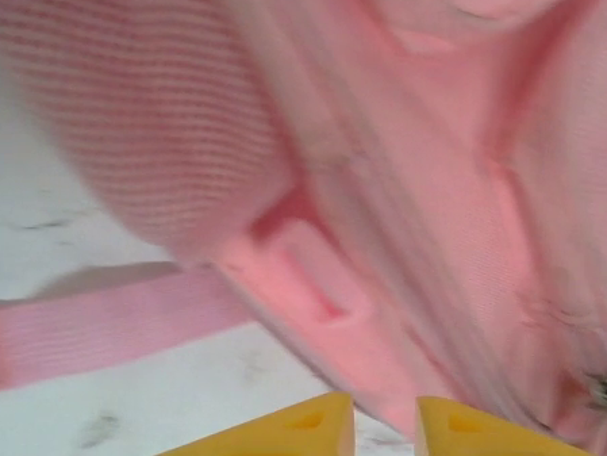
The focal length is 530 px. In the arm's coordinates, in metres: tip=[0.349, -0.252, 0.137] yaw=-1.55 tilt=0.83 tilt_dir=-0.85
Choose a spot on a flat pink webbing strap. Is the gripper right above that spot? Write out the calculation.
Flat pink webbing strap: at (87, 329)
Going straight down, the gripper lands at: (172, 337)
Error right in the image: about -0.028 m
Error up in the image: about 0.006 m
Image right, in the arm's axes = (cos(yaw), sin(yaw)) = (cos(-1.55), sin(-1.55)) = (0.021, -1.000)
Image up, in the arm's axes = (-sin(yaw), cos(yaw)) = (1.000, 0.021)
Move = error right * image right + error up * image up = -0.028 * (0.021, -1.000) + 0.006 * (1.000, 0.021) = (0.005, 0.028) m
New position = tip + move = (0.349, -0.252) + (0.005, 0.028) = (0.354, -0.224) m
Distance to move = sqrt(0.005^2 + 0.028^2) = 0.028 m
Lined up (within 0.02 m)? 0.028 >= 0.02, so no
